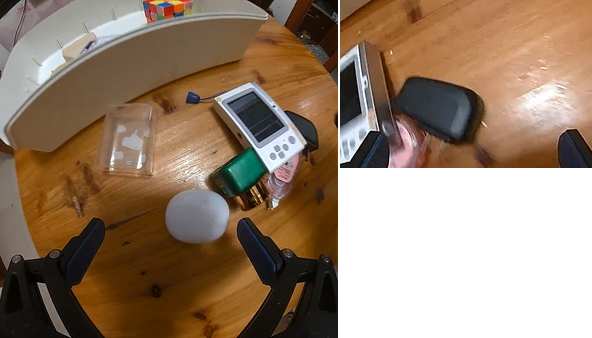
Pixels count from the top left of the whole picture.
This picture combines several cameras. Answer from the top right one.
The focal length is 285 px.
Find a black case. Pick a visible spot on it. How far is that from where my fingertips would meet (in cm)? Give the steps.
Where the fingertips would meet: at (477, 138), depth ≈ 12.9 cm
Black case: at (440, 108), depth ≈ 17.7 cm
Forward = object depth - fingertip depth = 17.7 - 12.9 = 4.8 cm
Right of the fingertips ≈ -2.3 cm
Down from the fingertips ≈ -0.5 cm
Total distance = sqrt(forward^2 + right^2 + down^2) = sqrt(4.8^2 + (-2.3)^2 + (-0.5)^2) = 5.3 cm
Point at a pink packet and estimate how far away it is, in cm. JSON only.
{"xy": [406, 158], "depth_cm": 18.2}
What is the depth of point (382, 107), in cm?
18.3
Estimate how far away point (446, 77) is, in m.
0.208
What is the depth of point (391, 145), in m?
0.173
